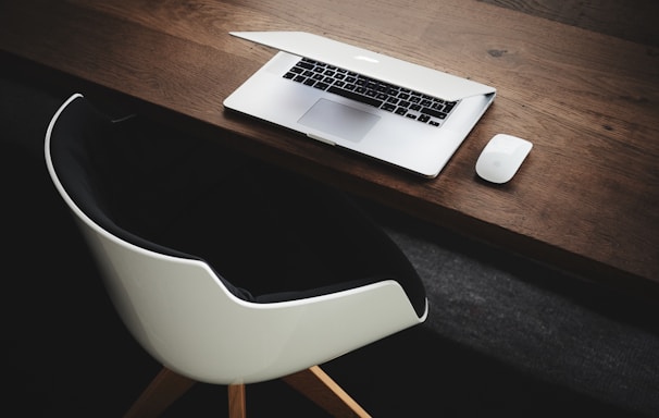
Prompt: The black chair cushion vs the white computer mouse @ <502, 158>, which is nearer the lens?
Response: The white computer mouse.

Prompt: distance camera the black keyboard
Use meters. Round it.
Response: Roughly 1.8 m.

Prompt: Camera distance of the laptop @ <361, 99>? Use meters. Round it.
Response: Roughly 1.8 m.

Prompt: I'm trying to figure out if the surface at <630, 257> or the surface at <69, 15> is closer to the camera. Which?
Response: The surface at <630, 257>.

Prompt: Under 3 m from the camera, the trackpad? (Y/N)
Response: Y.

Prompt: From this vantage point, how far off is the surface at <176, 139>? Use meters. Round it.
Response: Roughly 1.9 m.

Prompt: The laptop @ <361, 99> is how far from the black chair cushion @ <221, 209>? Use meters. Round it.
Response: Roughly 0.3 m.

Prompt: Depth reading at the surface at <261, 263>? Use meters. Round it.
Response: Roughly 1.8 m.

